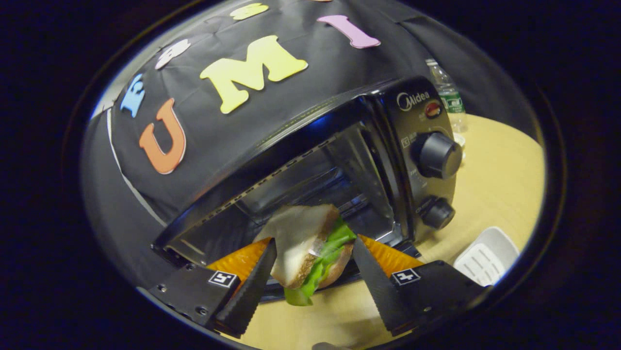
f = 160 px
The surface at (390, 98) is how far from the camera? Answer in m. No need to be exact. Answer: About 0.06 m
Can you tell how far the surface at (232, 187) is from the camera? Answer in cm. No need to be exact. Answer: About 9 cm
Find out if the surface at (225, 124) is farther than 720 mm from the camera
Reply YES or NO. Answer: NO
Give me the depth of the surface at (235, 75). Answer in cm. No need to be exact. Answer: About 37 cm
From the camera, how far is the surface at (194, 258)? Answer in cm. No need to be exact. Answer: About 13 cm
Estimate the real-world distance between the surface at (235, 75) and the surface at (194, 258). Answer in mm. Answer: About 584 mm
